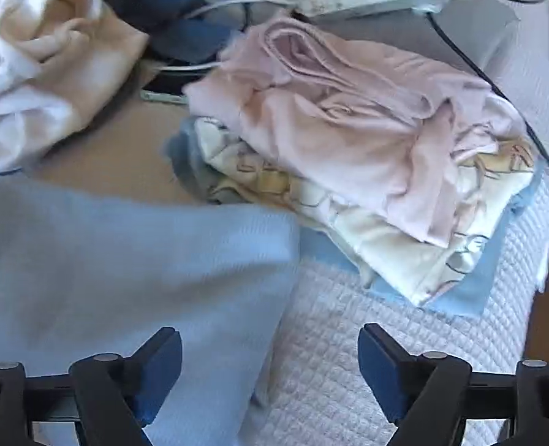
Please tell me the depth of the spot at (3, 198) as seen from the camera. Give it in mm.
328 millimetres.
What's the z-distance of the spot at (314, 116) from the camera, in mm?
321 millimetres.
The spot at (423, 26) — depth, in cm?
45.9 centimetres.
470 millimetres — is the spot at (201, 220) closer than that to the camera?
Yes.
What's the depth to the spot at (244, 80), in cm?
34.1 centimetres.
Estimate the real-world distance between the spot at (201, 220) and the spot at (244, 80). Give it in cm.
11.8 centimetres.
